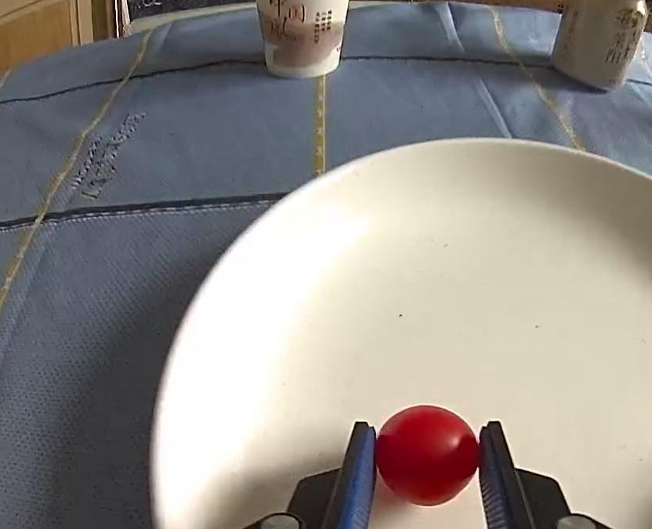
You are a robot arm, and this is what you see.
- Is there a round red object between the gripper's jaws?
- Yes, there is.
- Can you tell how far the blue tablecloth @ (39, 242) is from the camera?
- 219 mm.
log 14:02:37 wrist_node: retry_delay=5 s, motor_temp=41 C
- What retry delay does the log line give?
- The log line gives a retry delay of 5 s.
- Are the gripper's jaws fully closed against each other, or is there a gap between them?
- Partly open, with a gap
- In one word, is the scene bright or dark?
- Bright
